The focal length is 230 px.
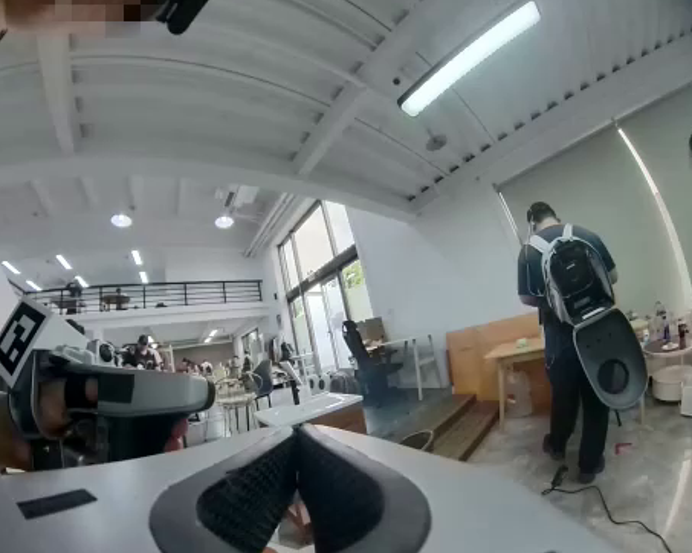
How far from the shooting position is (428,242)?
3525 millimetres

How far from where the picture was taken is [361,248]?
455.5cm

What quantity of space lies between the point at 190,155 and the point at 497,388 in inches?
157.94

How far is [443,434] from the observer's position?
1.921m

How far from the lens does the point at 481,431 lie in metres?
1.812

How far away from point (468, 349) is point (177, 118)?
387.9 cm

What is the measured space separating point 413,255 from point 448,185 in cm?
114.6

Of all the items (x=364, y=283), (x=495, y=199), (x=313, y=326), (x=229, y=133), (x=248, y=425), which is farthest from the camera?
(x=313, y=326)

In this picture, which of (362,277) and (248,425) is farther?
(362,277)

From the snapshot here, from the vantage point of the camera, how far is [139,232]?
506.4 cm

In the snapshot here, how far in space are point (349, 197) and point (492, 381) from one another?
2.817 m

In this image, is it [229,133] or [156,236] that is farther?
[156,236]

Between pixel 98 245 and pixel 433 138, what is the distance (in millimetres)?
7987

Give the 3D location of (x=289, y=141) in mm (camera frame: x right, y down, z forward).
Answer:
(-484, -1297, 2041)

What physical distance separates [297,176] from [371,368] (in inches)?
96.21

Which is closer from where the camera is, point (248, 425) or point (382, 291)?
point (248, 425)

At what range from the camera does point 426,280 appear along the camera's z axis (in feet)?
11.456

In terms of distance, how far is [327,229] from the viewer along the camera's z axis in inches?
228.40

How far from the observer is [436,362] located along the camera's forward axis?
3.100m

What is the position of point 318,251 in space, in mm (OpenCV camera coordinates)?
(-715, -677, 6162)

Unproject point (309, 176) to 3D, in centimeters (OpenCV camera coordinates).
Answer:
(-34.8, -103.9, 232.1)

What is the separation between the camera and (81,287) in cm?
397.7

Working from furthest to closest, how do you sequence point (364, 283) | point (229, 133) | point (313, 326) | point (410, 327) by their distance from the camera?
point (313, 326), point (364, 283), point (410, 327), point (229, 133)
